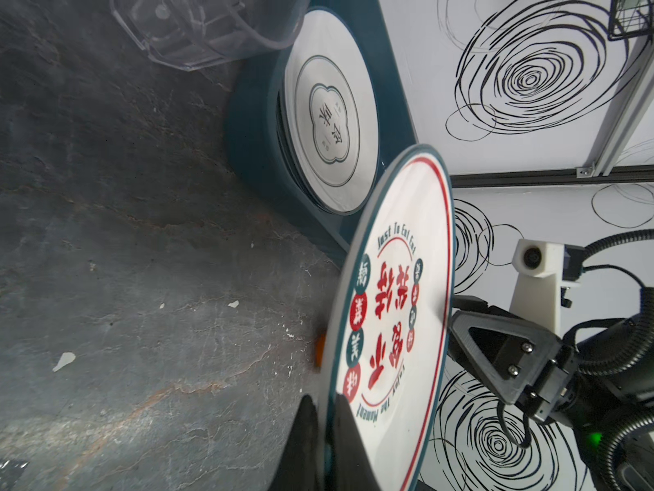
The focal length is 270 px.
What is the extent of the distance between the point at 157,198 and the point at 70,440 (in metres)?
0.144

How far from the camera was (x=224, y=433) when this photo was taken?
249 millimetres

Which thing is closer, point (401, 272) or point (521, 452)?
point (401, 272)

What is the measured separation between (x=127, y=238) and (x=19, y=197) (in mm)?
50

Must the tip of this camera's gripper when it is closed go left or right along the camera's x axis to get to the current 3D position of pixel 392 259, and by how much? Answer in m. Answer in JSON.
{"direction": "right", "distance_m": 0.038}

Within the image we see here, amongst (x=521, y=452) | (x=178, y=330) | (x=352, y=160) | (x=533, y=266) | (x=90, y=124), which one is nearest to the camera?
(x=90, y=124)

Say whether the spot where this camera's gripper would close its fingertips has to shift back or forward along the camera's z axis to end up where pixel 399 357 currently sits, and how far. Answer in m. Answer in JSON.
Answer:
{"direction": "forward", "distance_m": 0.094}

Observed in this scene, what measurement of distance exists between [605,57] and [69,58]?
78.1 cm

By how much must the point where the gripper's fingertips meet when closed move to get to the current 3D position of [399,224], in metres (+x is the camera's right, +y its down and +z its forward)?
(0.043, -0.063, 0.062)

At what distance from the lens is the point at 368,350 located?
0.142m

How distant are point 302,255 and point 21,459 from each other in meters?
0.253

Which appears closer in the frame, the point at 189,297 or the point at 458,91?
the point at 189,297

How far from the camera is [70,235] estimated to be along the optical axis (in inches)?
5.95

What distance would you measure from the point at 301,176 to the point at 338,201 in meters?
0.071

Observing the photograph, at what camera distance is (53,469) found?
0.491 ft

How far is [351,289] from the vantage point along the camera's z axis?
88mm

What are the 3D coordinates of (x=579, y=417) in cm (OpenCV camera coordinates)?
(24.5, 15.6, 26.5)

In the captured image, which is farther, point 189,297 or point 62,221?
point 189,297

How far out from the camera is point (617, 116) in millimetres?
603

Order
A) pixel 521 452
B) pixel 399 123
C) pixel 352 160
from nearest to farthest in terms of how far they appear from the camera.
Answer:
1. pixel 352 160
2. pixel 399 123
3. pixel 521 452

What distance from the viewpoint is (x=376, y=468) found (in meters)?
0.163

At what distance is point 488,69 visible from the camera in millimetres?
588

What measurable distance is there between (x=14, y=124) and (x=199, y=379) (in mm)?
189

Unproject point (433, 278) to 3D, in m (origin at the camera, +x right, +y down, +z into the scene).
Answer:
(0.087, 0.026, 0.224)

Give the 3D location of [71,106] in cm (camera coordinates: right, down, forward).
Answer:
(-14.0, -7.1, 14.9)

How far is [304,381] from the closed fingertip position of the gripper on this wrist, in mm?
285

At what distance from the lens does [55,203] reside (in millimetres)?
145
